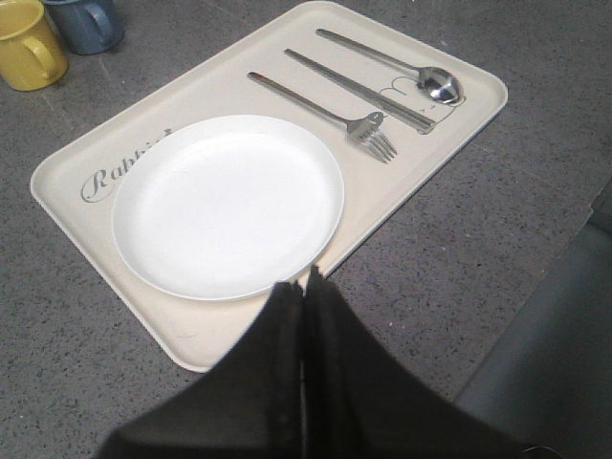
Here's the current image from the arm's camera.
**Which side edge of the image, left or right, would the yellow cup at (x=32, y=59) reach if pushed sideways along the longest route out?**
right

**Would a gripper starting at the right edge of the image have less or more risk of hitting the blue cup at (x=90, y=26) than one at the left edge?**
less

